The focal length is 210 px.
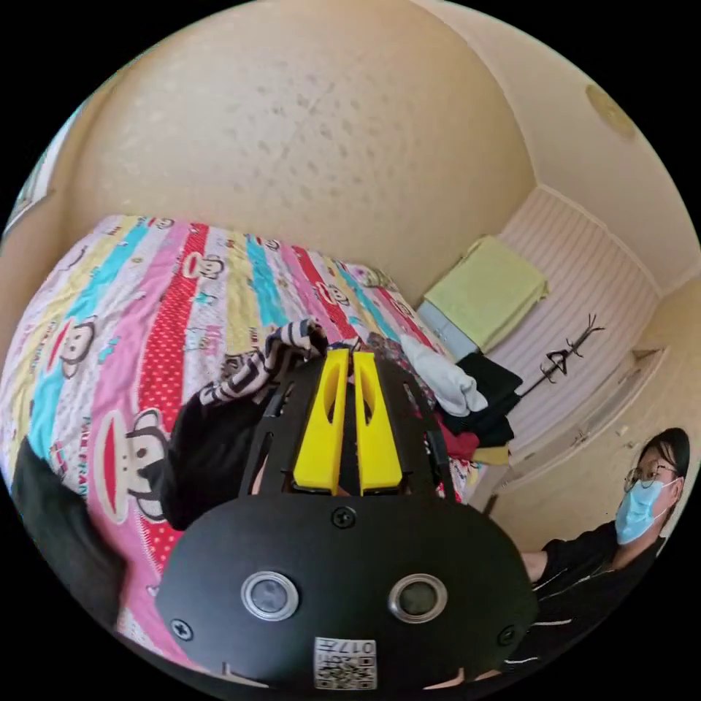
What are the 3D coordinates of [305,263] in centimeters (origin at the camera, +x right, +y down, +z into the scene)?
(-27.3, -54.4, 110.7)

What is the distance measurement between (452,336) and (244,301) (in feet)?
5.989

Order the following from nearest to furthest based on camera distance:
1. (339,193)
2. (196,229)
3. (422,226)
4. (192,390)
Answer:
(192,390), (196,229), (339,193), (422,226)

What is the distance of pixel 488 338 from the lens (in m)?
1.667

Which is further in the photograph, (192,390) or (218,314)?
(218,314)

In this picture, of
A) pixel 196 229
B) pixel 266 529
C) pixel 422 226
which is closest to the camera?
pixel 266 529

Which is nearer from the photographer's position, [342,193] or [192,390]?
[192,390]

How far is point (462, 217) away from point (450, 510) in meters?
2.054

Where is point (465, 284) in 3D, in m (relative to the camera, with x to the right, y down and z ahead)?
(1.114, -0.720, 1.794)

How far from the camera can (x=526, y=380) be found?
1.755 m

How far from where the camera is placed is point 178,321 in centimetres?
45.6

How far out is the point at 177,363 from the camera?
39.0 centimetres

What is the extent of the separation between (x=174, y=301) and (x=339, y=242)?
3.597ft

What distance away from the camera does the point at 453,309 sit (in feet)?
6.106

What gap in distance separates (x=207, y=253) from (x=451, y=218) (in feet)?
5.747

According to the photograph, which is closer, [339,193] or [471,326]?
[339,193]

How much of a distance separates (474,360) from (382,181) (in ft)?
3.861

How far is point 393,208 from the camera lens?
1187 millimetres

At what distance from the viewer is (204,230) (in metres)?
0.788

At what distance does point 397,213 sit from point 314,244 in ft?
2.057

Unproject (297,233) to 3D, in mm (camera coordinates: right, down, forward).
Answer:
(-342, -766, 1120)

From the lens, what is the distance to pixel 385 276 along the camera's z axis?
5.023ft

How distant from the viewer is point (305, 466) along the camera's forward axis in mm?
65
